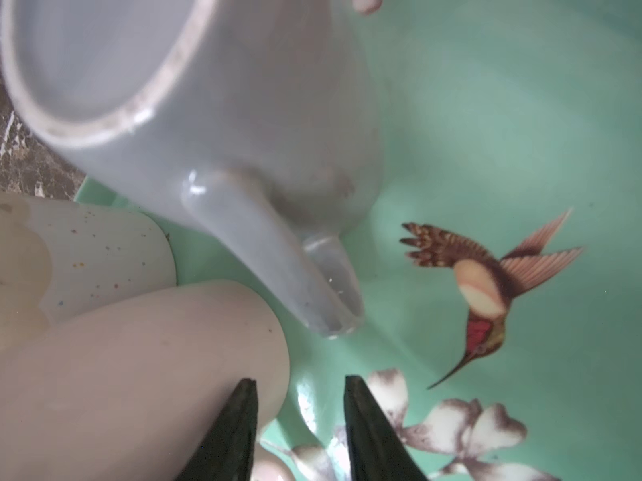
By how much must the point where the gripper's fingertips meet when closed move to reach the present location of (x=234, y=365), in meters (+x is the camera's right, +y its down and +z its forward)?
(-0.025, -0.007, 0.002)

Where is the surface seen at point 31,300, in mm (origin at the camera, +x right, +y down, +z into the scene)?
(-102, 20, 87)

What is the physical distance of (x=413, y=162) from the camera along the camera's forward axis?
0.411ft

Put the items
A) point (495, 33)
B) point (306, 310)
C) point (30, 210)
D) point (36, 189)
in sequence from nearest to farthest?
point (306, 310) → point (30, 210) → point (495, 33) → point (36, 189)

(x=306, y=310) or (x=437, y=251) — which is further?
(x=437, y=251)

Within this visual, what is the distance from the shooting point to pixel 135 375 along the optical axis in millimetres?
69

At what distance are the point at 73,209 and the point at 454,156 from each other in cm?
17.3

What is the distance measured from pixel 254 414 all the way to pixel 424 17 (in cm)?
16.9

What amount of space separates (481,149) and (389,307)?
0.074m

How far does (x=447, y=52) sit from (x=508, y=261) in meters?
0.088

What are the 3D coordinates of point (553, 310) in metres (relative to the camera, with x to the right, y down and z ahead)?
(0.089, 0.025, 0.111)

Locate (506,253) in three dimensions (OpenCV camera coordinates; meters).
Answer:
(0.074, 0.005, 0.116)

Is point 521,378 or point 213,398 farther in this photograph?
point 521,378

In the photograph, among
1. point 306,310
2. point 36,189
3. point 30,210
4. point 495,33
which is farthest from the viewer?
point 36,189

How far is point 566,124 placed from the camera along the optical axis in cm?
11.2

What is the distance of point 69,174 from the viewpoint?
0.192 metres

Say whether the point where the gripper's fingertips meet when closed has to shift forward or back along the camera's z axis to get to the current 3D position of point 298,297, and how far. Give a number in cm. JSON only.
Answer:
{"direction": "back", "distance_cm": 2.4}

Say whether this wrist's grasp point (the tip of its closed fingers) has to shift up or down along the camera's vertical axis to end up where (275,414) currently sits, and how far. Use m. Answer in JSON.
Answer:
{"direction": "down", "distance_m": 0.029}

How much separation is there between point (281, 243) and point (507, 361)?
10.9 cm

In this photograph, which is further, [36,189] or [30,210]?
[36,189]

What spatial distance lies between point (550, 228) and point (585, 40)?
68mm

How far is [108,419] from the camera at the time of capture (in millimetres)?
60

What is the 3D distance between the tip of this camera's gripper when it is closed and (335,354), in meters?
0.039

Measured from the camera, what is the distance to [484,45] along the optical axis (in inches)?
4.70

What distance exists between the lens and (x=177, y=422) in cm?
7.2

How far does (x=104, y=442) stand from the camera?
0.189 feet

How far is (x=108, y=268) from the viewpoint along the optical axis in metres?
0.115
